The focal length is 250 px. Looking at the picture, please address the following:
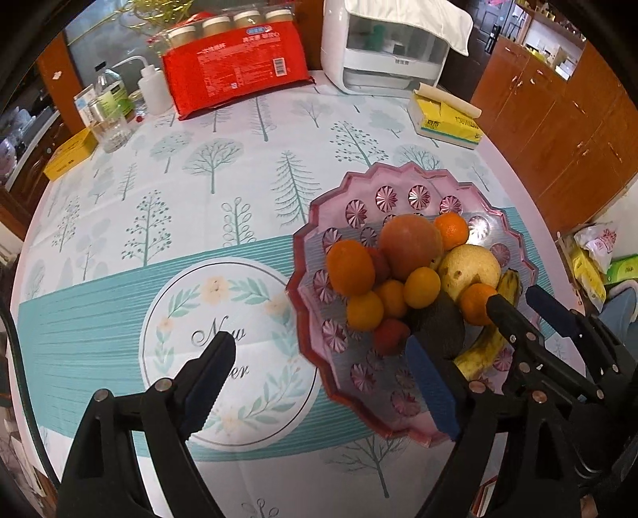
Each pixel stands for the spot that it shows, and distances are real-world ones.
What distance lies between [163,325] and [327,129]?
0.376 metres

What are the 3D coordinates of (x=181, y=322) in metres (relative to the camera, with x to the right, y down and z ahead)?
(-0.146, 0.056, 0.231)

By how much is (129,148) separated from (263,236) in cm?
39.3

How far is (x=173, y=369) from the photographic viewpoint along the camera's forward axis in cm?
21.0

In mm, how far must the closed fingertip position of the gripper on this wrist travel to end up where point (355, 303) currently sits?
77

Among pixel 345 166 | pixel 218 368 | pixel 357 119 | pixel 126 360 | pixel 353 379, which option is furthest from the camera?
pixel 357 119

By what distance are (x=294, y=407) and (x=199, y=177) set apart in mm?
321

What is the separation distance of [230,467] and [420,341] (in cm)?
22.3

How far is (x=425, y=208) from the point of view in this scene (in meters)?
0.263

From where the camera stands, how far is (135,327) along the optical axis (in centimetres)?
22.2

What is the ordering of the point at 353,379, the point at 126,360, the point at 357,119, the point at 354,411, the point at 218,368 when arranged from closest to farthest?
the point at 218,368
the point at 354,411
the point at 353,379
the point at 126,360
the point at 357,119

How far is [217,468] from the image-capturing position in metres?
0.172

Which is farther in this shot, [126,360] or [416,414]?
[126,360]

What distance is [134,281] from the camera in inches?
9.57

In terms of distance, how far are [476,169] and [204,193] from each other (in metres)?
0.463

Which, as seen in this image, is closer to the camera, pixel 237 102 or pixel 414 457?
pixel 414 457

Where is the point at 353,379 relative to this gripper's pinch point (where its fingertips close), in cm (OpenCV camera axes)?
(2.7, 4.7, 4.1)

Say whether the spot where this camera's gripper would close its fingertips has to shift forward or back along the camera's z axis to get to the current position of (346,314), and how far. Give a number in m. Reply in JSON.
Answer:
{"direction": "forward", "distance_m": 0.075}

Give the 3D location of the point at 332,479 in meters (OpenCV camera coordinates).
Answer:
(0.015, 0.207, 0.176)

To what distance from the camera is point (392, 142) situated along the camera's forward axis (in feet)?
1.188

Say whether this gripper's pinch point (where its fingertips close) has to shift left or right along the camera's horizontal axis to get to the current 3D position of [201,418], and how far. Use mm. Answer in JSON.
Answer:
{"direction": "left", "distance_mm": 43}

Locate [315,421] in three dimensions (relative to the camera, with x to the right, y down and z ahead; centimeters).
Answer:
(-0.2, 14.4, 20.2)

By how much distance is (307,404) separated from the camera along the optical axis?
8.22 inches

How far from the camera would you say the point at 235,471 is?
0.568 feet

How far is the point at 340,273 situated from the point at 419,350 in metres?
0.097

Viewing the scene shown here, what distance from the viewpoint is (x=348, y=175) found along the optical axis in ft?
0.743

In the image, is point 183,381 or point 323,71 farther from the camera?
point 323,71
